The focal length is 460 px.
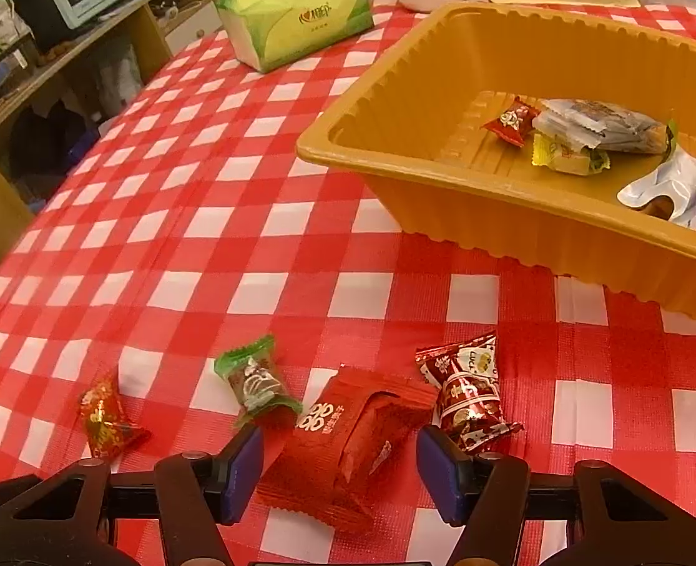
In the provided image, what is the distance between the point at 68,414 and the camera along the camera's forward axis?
21.8cm

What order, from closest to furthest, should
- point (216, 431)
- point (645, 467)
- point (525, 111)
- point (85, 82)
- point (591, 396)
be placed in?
point (645, 467) → point (591, 396) → point (216, 431) → point (525, 111) → point (85, 82)

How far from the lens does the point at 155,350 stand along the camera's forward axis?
0.234 meters

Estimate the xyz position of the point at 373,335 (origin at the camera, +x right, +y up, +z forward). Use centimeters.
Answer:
(1.1, -2.3, 20.8)

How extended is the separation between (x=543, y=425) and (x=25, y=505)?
6.53 inches

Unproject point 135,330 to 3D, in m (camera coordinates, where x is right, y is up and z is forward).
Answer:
(-0.120, -0.025, 0.245)

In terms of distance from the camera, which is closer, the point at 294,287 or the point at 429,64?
the point at 294,287

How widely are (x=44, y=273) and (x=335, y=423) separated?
293mm

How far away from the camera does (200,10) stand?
3.721 feet

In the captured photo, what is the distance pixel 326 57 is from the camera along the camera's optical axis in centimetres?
42.1

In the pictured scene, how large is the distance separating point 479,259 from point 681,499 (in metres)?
0.143

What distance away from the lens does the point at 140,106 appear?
488mm

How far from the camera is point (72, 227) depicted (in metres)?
0.348

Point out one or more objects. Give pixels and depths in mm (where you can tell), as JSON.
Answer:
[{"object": "orange tray", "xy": [497, 210]}, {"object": "flat red packet", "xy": [344, 445], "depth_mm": 151}]

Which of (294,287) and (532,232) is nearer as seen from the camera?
(532,232)

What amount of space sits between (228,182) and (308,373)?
17.2 centimetres

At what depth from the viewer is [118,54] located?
1.012m

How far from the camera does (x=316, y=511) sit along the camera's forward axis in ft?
0.487
